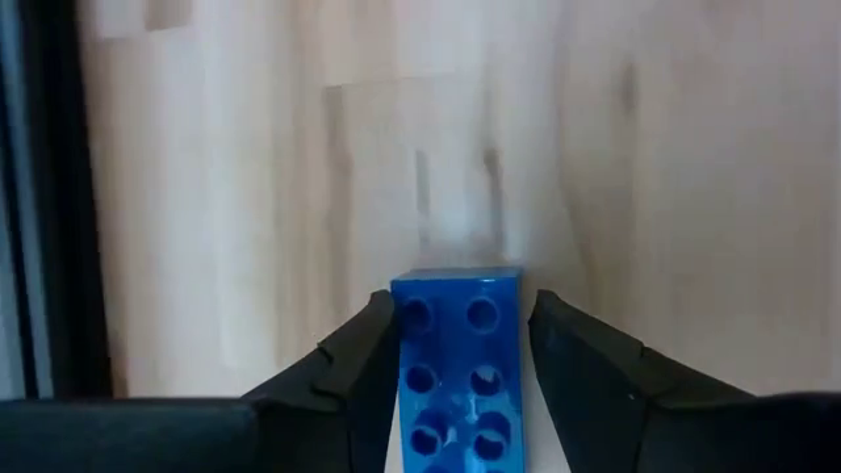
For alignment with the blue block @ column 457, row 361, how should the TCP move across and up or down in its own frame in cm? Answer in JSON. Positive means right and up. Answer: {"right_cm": -0.2, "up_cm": -0.7}
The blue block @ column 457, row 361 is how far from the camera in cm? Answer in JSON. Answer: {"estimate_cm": 10.2}
